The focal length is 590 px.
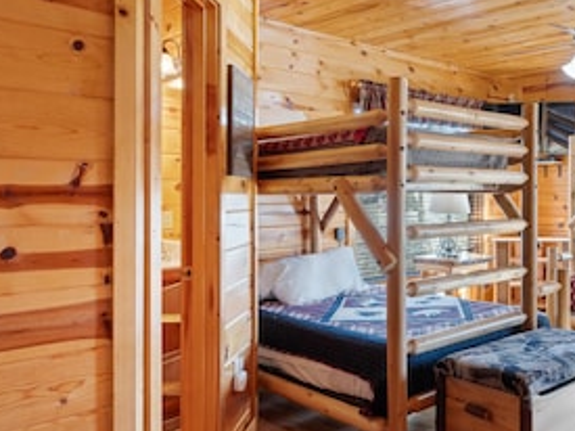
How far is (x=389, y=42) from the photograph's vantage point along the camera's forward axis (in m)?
5.04

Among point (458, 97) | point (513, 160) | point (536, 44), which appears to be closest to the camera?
point (513, 160)

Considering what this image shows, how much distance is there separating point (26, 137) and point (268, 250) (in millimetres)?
2871

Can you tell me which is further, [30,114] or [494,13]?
[494,13]

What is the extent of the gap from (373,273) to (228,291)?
263 cm

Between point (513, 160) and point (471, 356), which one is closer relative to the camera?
point (471, 356)

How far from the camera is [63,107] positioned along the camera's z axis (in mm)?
1760

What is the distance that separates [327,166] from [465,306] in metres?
1.24

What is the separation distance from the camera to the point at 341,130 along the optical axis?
2927mm

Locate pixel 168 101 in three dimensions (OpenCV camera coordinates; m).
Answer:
(-0.83, -0.85, 4.73)

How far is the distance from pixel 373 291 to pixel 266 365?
3.30 feet

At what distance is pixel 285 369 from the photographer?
133 inches

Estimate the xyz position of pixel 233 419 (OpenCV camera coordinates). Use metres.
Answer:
(-0.23, 0.98, 2.99)

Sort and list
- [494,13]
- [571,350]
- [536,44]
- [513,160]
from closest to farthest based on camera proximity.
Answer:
[571,350] → [513,160] → [494,13] → [536,44]

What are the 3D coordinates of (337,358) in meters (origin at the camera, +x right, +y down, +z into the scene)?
(0.27, 0.72, 3.02)

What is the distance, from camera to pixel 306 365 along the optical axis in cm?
322

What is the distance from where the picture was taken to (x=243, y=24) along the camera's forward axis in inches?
124

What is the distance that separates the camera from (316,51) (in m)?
4.84

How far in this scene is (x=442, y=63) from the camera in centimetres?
564

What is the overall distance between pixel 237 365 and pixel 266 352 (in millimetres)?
472

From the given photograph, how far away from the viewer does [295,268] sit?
13.2 feet

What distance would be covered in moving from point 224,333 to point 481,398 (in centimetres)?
117

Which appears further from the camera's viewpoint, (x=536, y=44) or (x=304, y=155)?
(x=536, y=44)
